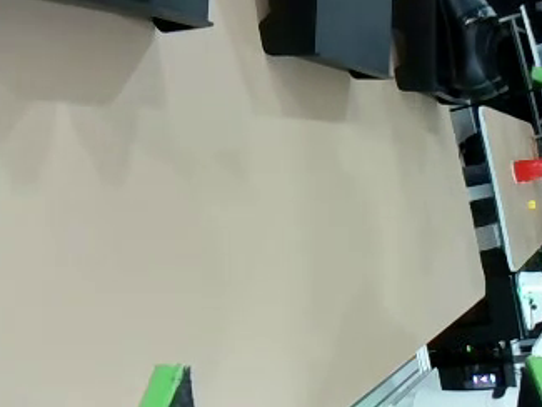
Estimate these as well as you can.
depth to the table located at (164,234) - 49.4 centimetres
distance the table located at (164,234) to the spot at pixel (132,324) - 8.7 centimetres
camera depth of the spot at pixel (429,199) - 117.1 centimetres
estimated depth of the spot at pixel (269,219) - 65.3 centimetres
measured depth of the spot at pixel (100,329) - 40.9 centimetres
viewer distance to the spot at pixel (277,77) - 73.3 centimetres
